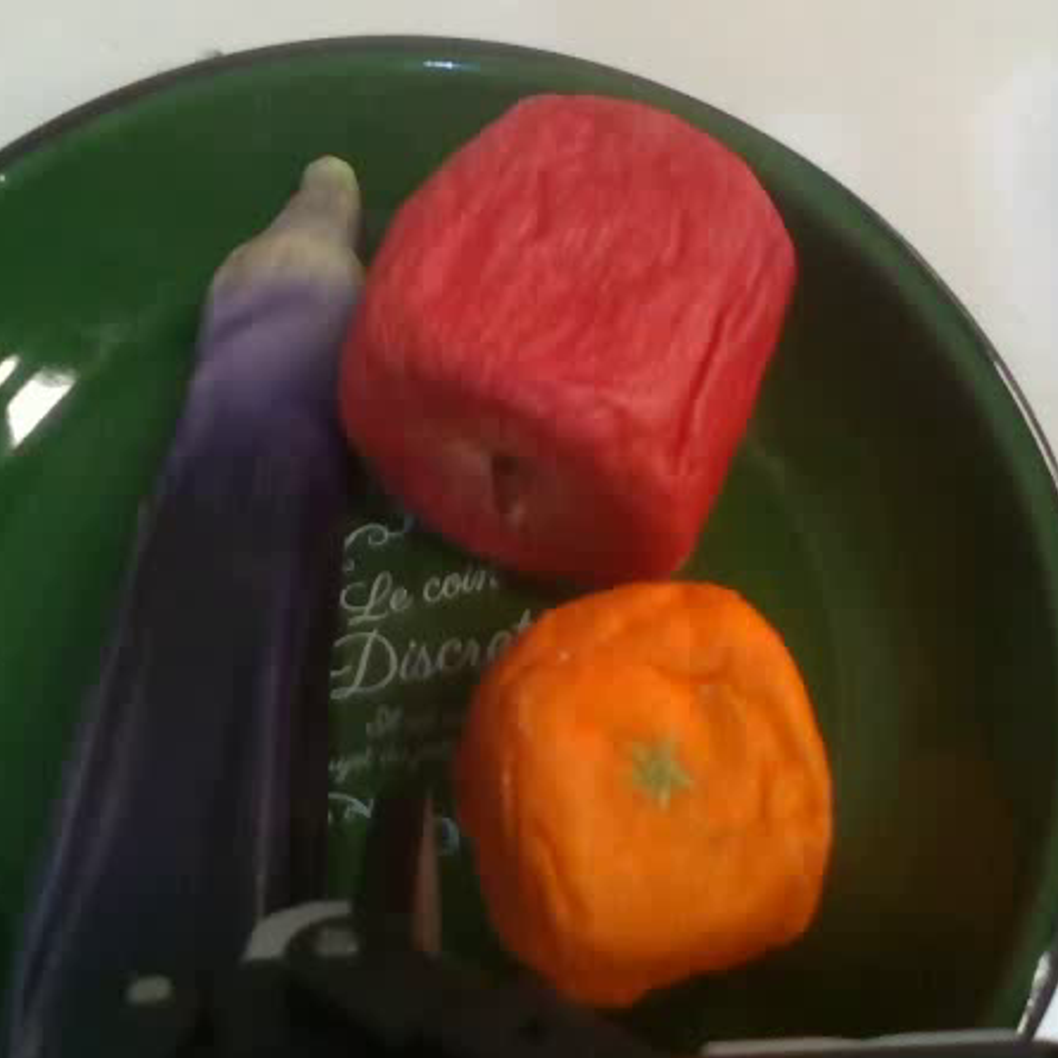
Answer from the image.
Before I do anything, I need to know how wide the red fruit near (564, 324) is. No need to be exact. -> Around 6 cm
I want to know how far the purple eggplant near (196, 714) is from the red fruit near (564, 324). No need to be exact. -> Around 8 cm
